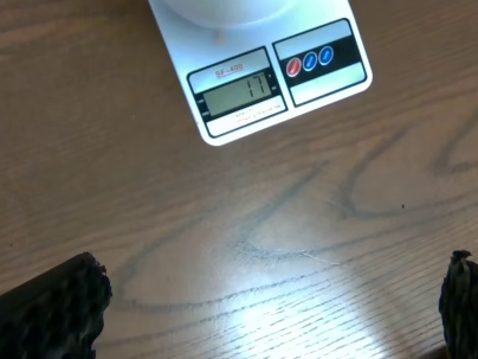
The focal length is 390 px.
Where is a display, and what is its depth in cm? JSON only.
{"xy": [245, 90], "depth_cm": 31.0}
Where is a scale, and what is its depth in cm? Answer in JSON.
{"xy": [260, 34], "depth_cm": 30.8}
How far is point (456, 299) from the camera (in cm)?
9.8
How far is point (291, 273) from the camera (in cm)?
32.9
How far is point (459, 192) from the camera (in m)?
0.347
